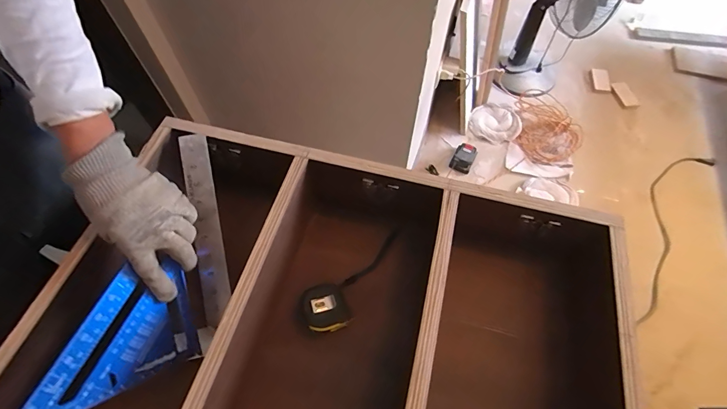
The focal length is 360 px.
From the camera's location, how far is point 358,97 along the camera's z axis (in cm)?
86.8

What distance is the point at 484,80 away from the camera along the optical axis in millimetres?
1399

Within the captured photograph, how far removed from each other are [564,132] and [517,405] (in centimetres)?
116.1

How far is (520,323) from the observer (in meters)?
0.507

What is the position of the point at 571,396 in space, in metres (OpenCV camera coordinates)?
(0.251, 0.233, 0.440)

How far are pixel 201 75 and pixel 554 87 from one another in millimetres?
1323

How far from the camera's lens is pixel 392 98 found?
32.02 inches

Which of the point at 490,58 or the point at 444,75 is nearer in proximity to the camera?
the point at 444,75

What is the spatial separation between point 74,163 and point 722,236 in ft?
5.477

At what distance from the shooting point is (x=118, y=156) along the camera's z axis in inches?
15.62

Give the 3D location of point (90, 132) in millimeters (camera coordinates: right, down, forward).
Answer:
(-283, -75, 376)

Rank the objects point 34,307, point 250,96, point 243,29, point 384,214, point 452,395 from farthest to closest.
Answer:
point 250,96
point 243,29
point 384,214
point 452,395
point 34,307

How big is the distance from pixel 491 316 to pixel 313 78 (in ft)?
2.239

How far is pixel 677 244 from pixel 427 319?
1.257 meters

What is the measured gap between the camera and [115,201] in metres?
0.384

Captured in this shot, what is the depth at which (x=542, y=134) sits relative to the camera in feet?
4.570

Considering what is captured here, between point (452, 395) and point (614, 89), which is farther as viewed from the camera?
point (614, 89)

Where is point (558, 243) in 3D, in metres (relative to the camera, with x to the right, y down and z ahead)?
(0.278, 0.055, 0.519)

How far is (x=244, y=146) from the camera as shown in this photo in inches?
20.66

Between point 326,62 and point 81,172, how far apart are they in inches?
23.92

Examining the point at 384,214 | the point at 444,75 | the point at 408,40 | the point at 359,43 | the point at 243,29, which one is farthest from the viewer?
the point at 444,75

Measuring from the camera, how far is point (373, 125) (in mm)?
894
